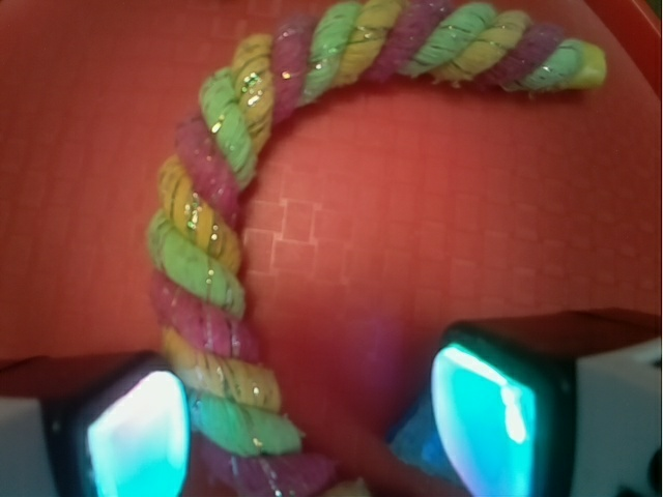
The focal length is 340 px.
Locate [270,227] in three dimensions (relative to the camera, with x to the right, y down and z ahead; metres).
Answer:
(-0.011, -0.006, 0.082)

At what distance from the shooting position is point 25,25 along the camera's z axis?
0.086 meters

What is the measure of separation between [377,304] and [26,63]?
116 millimetres

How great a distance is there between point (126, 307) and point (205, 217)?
0.104 ft

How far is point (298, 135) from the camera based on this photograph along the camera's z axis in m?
0.085

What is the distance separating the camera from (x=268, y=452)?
2.46 inches

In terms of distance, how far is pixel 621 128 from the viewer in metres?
0.092

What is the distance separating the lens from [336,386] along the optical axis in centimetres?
7.8

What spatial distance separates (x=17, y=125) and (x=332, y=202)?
0.086 m

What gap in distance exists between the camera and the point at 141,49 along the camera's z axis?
8.7 centimetres

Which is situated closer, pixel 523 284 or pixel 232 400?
pixel 232 400

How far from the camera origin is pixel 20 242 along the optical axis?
0.079 metres

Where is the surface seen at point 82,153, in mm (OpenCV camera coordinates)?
(-59, -25, 83)

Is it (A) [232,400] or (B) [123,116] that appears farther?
(B) [123,116]

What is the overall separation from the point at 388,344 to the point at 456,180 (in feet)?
0.146

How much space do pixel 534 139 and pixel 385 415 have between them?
3.21 inches

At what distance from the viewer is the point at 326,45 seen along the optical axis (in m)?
0.070

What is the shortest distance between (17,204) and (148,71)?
0.048m

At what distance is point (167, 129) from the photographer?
8.4 centimetres

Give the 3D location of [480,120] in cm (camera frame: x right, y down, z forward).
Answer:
(4.4, -3.5, 8.9)
